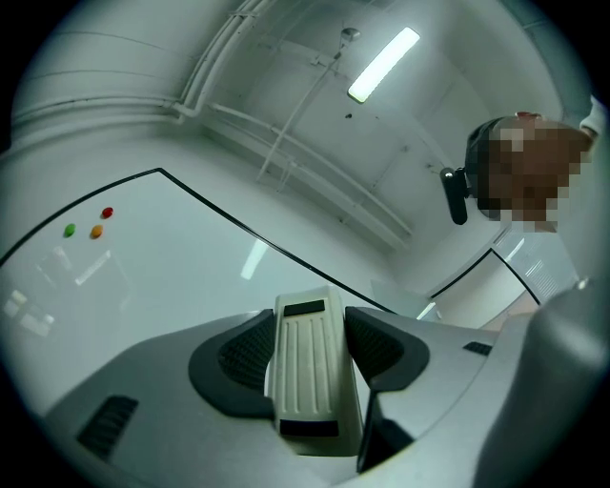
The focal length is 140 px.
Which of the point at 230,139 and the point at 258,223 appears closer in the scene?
the point at 258,223

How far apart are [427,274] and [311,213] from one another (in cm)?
169.6

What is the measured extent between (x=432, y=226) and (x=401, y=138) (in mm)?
1310

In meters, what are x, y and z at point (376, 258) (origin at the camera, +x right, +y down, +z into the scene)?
(1.021, 0.250, 1.953)

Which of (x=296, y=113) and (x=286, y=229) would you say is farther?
(x=296, y=113)

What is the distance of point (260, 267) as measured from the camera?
0.347 meters

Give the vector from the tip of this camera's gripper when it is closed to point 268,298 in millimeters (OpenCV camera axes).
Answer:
(-93, 74, 190)

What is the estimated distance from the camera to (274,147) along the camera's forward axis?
1.376m

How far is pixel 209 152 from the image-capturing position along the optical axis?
1534 mm

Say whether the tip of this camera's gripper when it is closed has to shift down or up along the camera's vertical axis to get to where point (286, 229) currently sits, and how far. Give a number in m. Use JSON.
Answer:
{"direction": "up", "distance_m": 0.166}

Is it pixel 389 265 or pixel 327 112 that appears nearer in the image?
pixel 327 112

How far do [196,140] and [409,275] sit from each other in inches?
143.69

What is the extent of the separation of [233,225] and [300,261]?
0.227 meters

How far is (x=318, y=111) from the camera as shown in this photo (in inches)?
60.51

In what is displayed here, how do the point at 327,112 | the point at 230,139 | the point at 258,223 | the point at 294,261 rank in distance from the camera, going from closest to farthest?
the point at 294,261
the point at 258,223
the point at 327,112
the point at 230,139

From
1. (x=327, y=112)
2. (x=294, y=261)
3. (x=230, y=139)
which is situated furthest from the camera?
(x=230, y=139)

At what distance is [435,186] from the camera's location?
1.691 meters

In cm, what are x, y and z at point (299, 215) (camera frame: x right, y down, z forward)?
(-7.7, -29.1, 160.0)

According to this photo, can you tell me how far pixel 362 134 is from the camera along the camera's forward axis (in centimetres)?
159.8

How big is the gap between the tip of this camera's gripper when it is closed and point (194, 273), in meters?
0.264

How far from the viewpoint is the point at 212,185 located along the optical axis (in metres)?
1.133

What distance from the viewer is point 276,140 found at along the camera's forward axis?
1332mm

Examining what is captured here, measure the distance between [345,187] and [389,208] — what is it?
77.0 centimetres

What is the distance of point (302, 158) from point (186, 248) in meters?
2.005

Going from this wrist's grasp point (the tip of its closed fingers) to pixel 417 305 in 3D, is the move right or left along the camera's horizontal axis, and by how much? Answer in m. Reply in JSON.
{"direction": "right", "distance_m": 1.074}

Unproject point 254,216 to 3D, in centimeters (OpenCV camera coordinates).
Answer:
(-44.5, -21.0, 116.5)

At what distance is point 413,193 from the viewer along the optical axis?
1832 millimetres
